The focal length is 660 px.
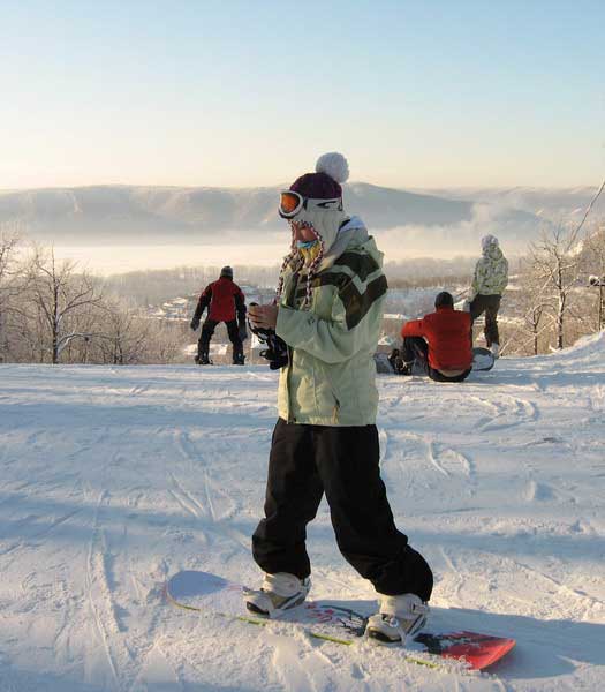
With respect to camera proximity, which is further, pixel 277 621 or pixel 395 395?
pixel 395 395

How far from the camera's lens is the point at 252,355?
167ft

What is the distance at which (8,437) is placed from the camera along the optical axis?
5.79m

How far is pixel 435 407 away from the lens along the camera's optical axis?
681cm

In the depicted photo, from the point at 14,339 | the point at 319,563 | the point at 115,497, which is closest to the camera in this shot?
the point at 319,563

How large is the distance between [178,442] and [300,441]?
325 centimetres

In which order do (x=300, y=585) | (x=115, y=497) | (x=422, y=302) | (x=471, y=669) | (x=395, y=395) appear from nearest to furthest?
(x=471, y=669)
(x=300, y=585)
(x=115, y=497)
(x=395, y=395)
(x=422, y=302)

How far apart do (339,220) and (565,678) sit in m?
1.86

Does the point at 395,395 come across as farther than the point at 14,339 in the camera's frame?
No

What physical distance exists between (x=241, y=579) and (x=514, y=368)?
7.49 m

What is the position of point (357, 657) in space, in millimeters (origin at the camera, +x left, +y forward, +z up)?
(-207, 2469, -1164)

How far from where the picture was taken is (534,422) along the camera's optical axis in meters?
6.19

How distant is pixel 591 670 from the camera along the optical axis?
2.39 m

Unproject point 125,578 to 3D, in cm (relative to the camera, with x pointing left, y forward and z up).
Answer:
(85, 317, -111)

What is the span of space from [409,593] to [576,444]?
3399 mm

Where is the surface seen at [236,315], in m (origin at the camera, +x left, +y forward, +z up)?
(1.18, 11.83, 0.55)

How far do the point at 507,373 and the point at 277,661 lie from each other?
7.30 meters

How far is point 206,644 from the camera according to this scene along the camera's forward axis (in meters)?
2.58

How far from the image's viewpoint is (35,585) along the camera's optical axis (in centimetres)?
307

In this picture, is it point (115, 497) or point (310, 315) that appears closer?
point (310, 315)

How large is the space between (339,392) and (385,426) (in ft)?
12.0

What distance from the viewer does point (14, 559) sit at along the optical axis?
3.34m

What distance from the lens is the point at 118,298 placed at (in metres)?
53.8
